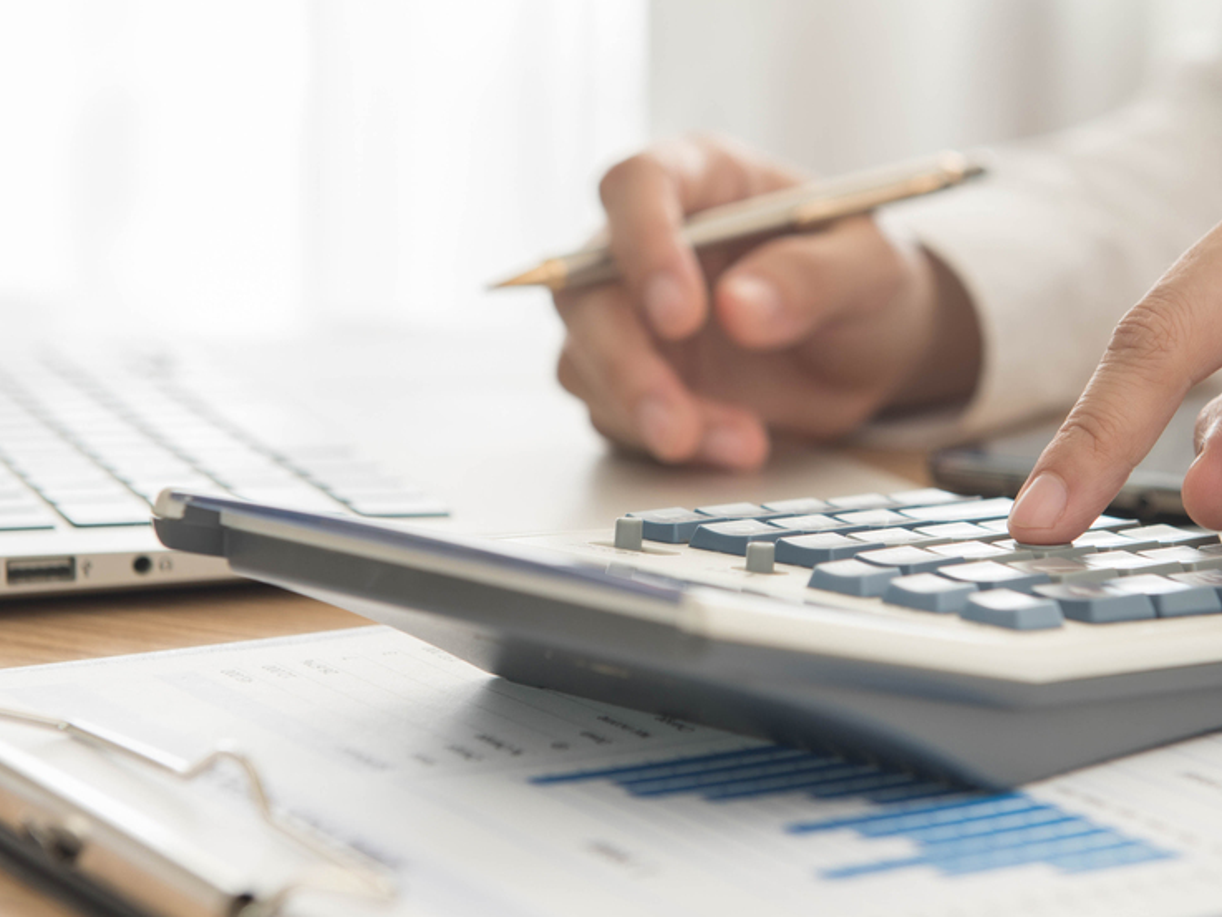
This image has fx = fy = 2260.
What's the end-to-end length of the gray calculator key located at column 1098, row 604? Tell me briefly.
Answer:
Around 1.7 cm long.
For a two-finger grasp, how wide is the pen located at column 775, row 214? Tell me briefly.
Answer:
1.1 cm, roughly.
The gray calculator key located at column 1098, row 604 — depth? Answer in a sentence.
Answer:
The camera is 29.6 cm from the gray calculator key located at column 1098, row 604.
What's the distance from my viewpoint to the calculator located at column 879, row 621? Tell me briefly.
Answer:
Depth: 27.7 cm.
